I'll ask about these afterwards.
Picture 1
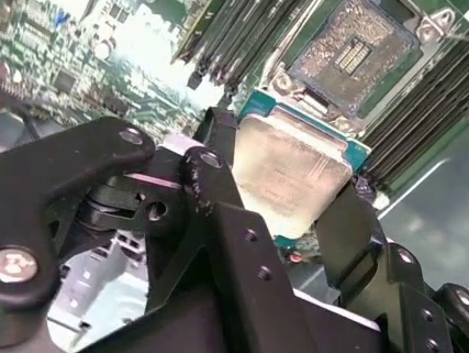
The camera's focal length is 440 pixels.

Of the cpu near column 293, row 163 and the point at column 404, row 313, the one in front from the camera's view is the point at column 404, row 313.
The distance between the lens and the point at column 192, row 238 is 93 millimeters.
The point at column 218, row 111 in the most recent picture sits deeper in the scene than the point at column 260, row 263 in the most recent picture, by 59 millimeters.
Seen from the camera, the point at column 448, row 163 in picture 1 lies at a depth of 273 millimeters.
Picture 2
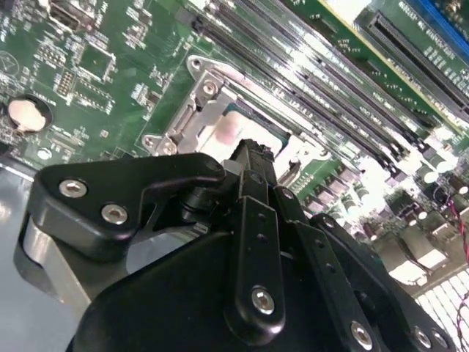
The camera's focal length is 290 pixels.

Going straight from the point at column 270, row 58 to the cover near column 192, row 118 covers 53 millimeters.
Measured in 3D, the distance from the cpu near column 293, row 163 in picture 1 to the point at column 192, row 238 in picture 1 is 60 millimeters.
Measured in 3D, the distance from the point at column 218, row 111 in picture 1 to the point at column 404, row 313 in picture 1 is 80 millimeters.
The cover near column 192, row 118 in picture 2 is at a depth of 166 millimeters.
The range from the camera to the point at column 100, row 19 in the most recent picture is 144 millimeters.
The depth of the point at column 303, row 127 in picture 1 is 140 millimeters.
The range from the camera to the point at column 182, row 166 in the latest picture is 102 millimeters.
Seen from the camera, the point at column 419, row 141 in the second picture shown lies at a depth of 164 millimeters.
